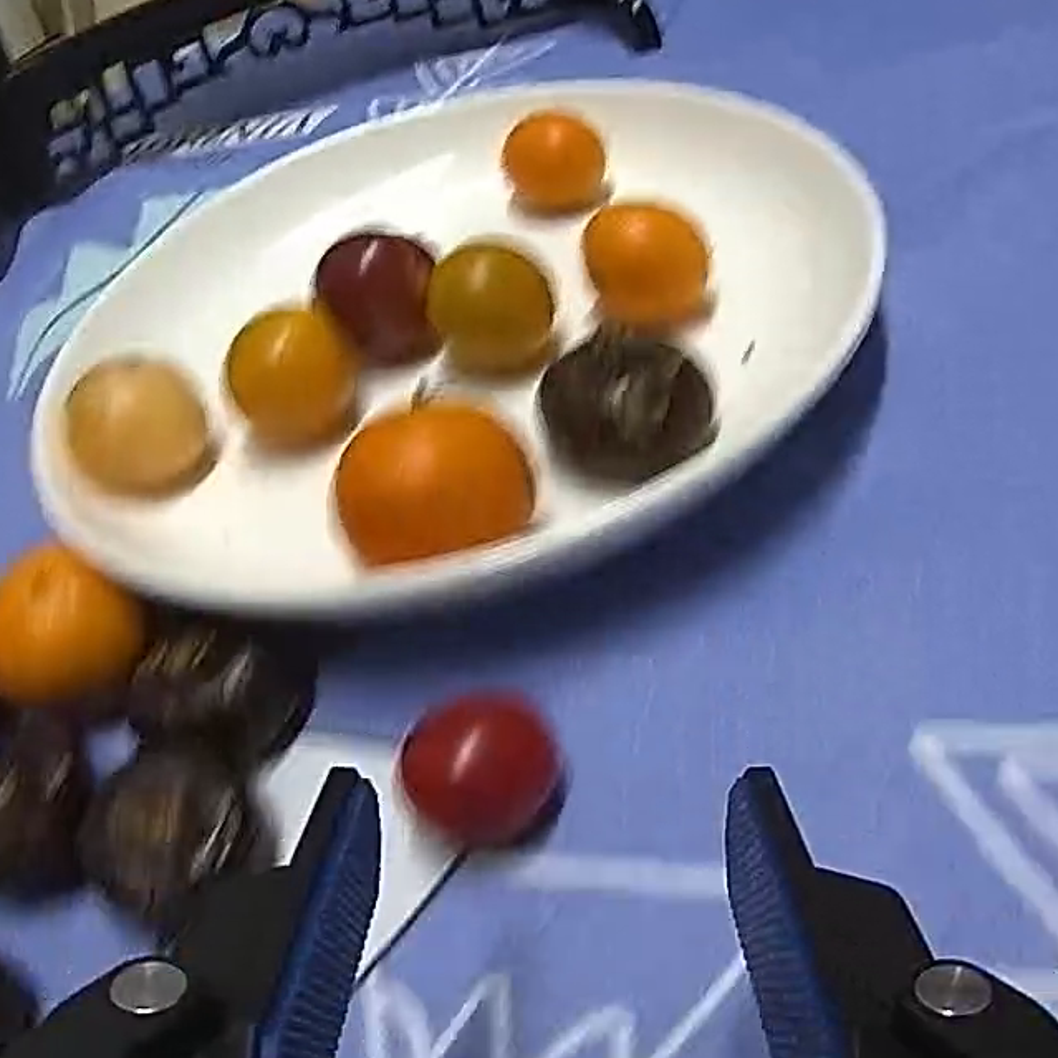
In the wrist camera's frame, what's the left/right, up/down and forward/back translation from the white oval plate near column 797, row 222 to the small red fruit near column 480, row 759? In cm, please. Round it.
Left by 9 centimeters, down by 13 centimeters and back by 11 centimeters.
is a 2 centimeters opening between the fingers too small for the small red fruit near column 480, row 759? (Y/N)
Y.
